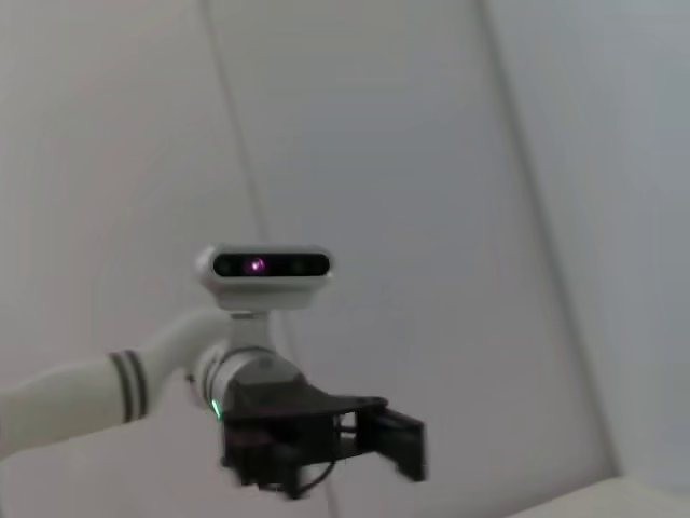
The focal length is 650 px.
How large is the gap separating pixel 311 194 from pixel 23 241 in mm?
363

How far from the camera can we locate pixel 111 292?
826 mm

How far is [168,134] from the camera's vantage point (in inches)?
33.35

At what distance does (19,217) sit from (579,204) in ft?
2.248

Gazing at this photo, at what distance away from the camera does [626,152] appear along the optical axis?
68.4 centimetres

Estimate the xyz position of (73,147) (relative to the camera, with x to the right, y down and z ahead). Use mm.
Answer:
(-353, -144, 834)

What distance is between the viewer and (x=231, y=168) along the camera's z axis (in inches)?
33.61

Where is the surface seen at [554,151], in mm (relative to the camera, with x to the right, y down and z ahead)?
(247, -134, 801)

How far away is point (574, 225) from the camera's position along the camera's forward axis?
2.622 ft

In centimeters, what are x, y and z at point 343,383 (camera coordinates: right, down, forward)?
(-1.2, 16.0, 85.4)

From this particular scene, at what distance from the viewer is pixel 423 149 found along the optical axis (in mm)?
884

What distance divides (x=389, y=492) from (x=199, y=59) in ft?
2.019

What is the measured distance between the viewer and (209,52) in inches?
33.75

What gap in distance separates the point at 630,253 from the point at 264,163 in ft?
1.501

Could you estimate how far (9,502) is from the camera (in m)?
0.769

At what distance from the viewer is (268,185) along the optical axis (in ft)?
2.816

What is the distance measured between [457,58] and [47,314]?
0.627 meters

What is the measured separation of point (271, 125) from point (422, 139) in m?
0.203
